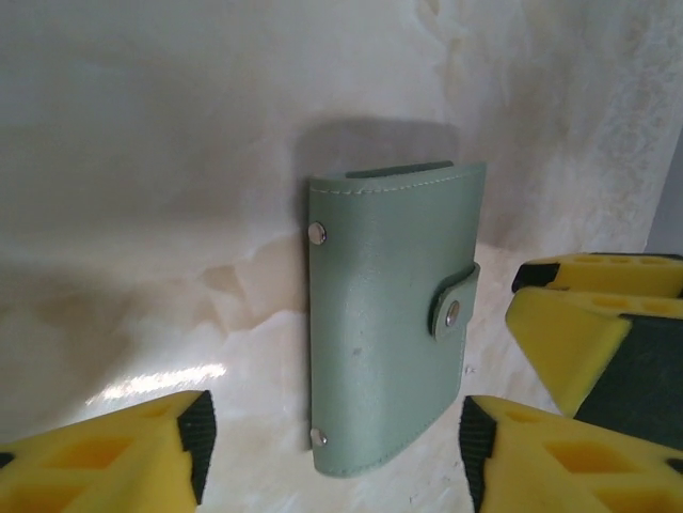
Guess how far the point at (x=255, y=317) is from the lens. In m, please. 0.123 m.
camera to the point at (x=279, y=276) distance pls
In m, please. 0.125 m.
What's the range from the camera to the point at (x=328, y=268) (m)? 0.122 m.
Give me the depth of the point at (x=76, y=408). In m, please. 0.093 m.
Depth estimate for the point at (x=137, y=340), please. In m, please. 0.100 m.
